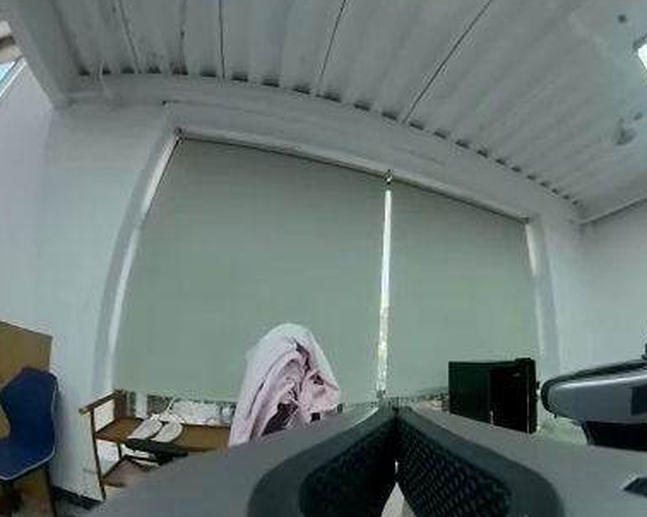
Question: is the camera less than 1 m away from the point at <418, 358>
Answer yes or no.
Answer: No.

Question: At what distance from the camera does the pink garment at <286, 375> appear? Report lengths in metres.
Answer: Around 0.63 m.

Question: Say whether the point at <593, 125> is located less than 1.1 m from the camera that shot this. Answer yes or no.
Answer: No.

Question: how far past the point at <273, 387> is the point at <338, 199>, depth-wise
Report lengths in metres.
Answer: Estimated 1.48 m.

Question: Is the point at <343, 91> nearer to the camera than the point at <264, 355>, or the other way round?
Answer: The point at <264, 355> is closer to the camera.

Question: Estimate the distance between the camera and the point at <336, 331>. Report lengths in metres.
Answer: 1.75 m.

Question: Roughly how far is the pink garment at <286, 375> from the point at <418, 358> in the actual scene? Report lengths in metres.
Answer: About 1.46 m apart.

